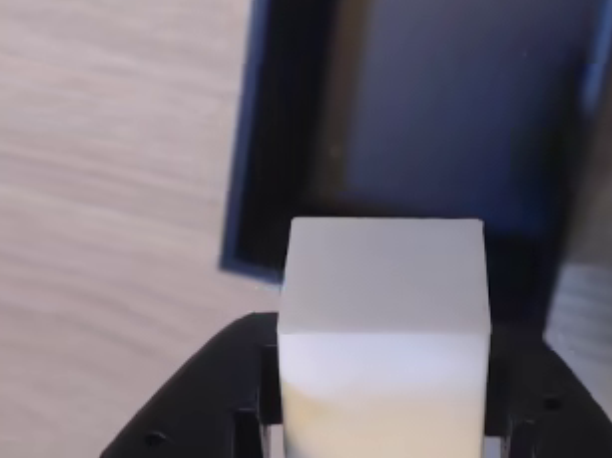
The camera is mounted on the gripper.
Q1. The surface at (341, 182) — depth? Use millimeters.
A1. Roughly 196 millimeters from the viewpoint.

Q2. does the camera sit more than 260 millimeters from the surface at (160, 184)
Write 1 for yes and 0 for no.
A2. 0

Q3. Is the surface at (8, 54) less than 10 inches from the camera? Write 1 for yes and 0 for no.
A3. 1

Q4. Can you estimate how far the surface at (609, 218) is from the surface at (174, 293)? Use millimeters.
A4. Close to 128 millimeters.

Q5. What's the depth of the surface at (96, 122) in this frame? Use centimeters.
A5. I'd estimate 20.8 centimeters.

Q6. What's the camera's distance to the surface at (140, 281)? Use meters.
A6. Maybe 0.208 meters.

